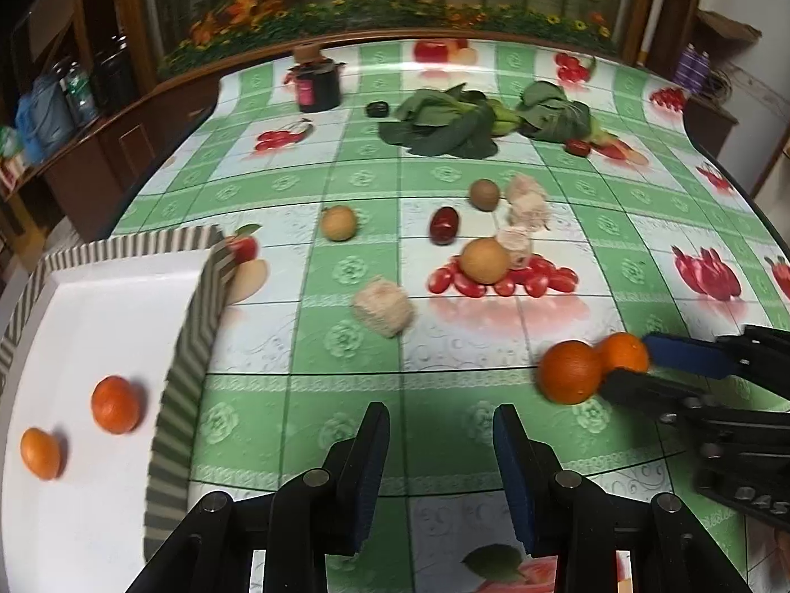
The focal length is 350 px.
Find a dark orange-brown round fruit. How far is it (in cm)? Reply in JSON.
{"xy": [570, 374], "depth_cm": 14.8}
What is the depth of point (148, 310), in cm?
17.3
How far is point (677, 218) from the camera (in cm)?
27.4
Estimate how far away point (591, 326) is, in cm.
19.4
